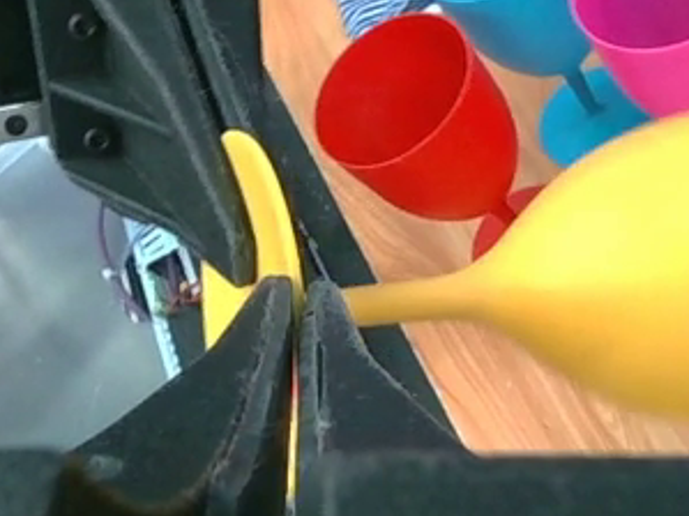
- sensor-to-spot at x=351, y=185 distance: 24.5 in
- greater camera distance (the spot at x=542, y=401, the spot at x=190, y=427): the spot at x=542, y=401
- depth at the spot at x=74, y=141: 8.9 in
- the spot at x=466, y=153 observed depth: 15.4 in
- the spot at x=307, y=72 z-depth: 27.5 in
